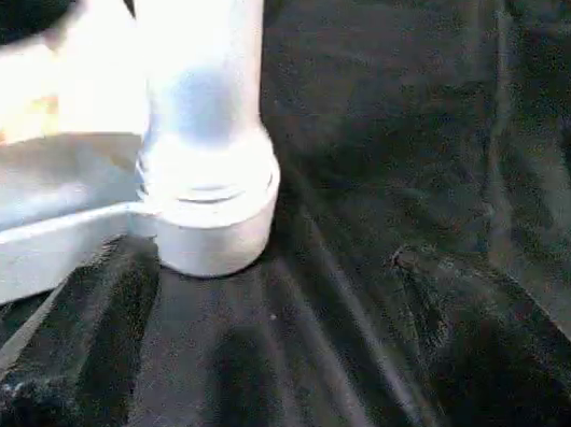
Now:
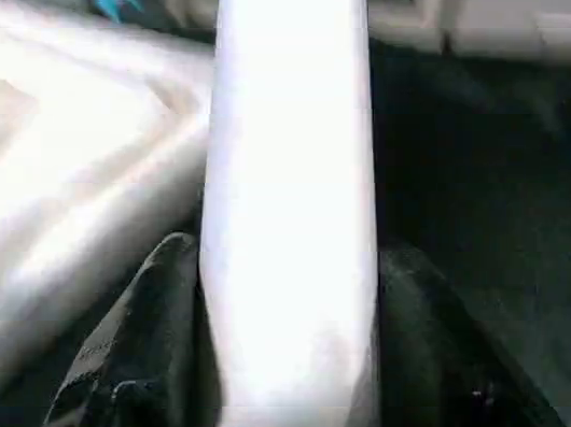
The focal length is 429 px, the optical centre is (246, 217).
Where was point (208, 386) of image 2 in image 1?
moved
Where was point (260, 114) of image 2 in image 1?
out of view
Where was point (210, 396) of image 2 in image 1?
moved
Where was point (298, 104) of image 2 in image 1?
out of view
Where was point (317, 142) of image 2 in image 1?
out of view
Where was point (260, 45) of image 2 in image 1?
out of view
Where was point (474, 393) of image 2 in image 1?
on the gripper
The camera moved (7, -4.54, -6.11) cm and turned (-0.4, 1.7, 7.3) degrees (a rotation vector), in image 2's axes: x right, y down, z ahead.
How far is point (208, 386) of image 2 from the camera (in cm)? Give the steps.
Same point in image 1: it moved, so can't triangulate
Depth: about 8.1 cm
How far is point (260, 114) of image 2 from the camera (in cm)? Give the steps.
Same point in image 1: out of view, so can't triangulate
Depth: about 9.2 cm
